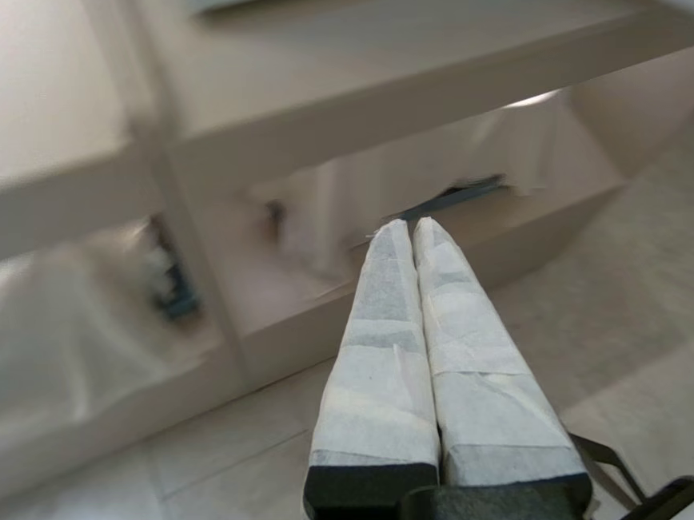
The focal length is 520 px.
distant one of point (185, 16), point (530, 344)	point (530, 344)
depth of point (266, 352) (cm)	95.9
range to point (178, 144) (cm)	40.1
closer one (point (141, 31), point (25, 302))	point (141, 31)
